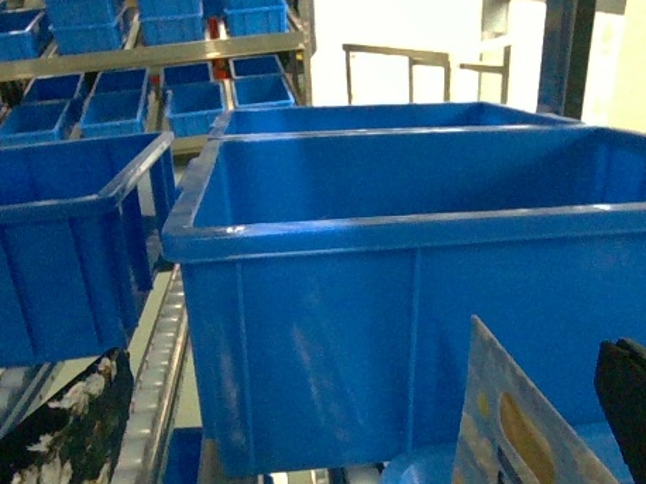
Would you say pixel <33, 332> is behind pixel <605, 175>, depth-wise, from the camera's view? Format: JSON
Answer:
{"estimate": false}
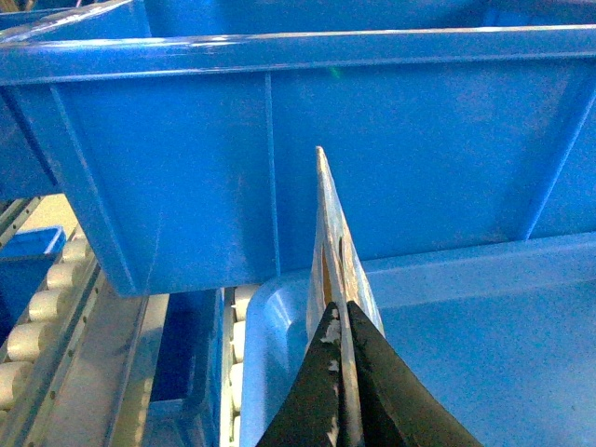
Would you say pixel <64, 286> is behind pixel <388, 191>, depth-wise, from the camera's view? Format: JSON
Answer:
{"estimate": true}
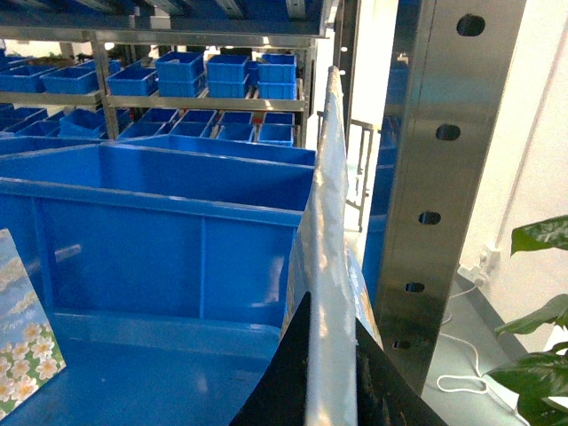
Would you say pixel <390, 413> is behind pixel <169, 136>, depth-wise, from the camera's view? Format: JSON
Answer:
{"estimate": false}
